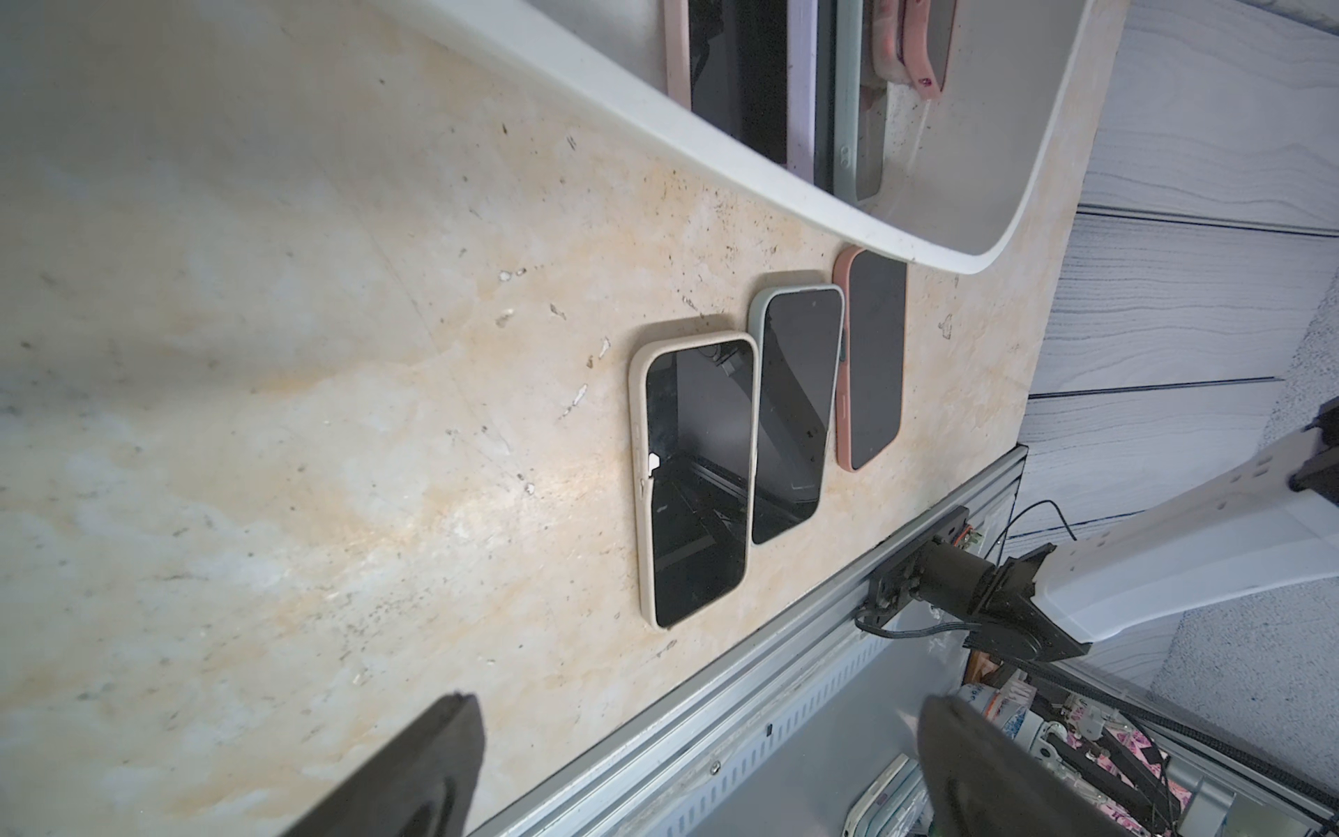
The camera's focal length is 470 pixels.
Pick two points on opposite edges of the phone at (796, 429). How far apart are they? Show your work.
Actual size ~ 14.6 cm
Opposite edges: (796, 287), (796, 524)
Apparent size = 524 - 287 = 237 px
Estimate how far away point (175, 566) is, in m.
0.133
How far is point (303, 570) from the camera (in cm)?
15.3
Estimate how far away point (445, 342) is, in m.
0.161
